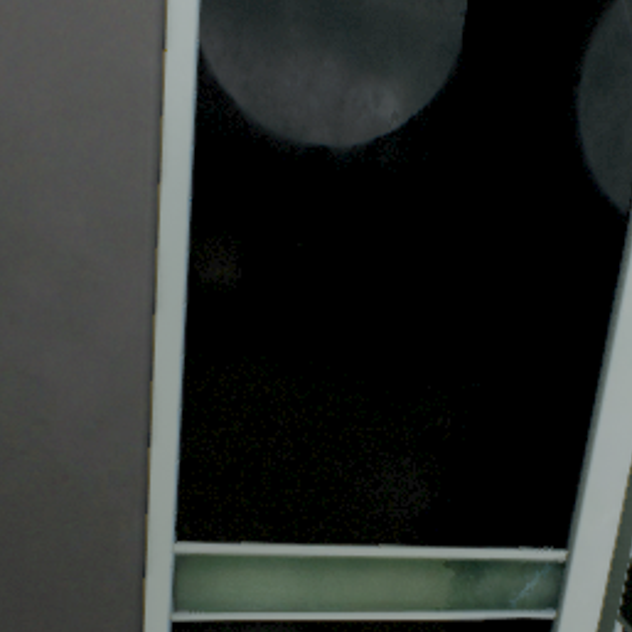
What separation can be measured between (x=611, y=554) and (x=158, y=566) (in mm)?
719

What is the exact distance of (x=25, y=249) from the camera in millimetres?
1012

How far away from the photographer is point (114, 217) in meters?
1.02

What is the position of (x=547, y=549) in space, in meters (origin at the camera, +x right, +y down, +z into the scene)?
(0.38, 0.39, 1.21)

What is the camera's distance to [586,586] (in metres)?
1.21

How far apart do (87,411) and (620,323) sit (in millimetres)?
772

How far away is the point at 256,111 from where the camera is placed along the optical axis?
109 centimetres

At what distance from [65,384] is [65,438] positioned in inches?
2.8

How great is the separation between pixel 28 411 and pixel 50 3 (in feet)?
1.54

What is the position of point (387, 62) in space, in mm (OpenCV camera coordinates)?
(101, -319, 1105)

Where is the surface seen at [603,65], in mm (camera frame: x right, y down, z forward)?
(408, -339, 1147)

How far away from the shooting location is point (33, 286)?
102 cm

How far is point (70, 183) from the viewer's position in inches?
39.8

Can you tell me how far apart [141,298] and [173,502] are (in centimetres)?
29

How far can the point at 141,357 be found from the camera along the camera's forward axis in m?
1.04

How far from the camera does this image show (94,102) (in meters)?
1.01

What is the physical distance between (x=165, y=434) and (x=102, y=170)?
341 millimetres

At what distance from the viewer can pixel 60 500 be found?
1047 mm
